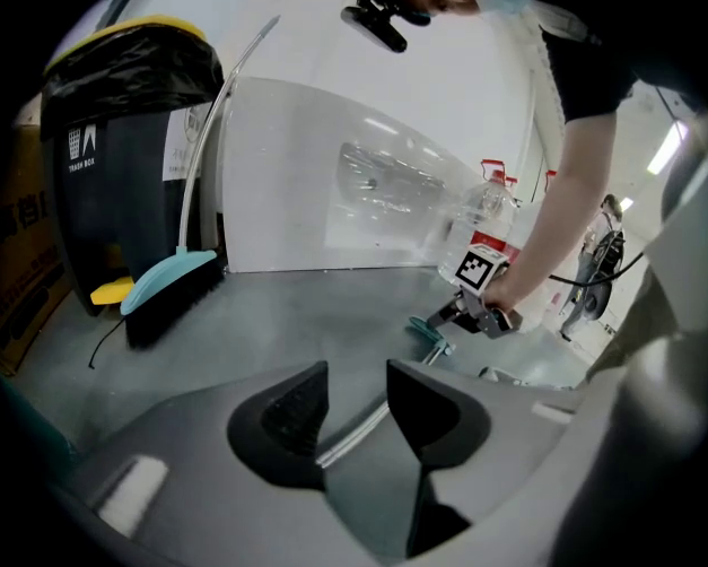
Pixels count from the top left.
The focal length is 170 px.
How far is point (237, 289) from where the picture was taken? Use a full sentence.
Relative to the camera, point (237, 289) sits at a depth of 378 mm.

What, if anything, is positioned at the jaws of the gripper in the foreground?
No object is clearly gripped; a slender silver rod is visible between the open jaws.

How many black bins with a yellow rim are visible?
One bin.

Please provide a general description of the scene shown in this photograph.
The photograph shows an indoor space with a grey floor and white walls, seen through a wide-angle lens above a pair of dark gripper jaws. A light blue broom stands beside a black bin on the left, while a person on the right reaches down with a hand-held device bearing a black-and-white marker. Large clear bottles with red handles and another person are visible in the background.

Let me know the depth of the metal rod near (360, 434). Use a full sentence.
The camera sees the metal rod near (360, 434) at a depth of 187 mm.

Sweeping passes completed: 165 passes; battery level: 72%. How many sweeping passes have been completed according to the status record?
A total of 165 passes have been completed.

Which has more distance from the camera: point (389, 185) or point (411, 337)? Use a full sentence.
Of the pair point (411, 337) and point (389, 185), the one farther out is point (389, 185).

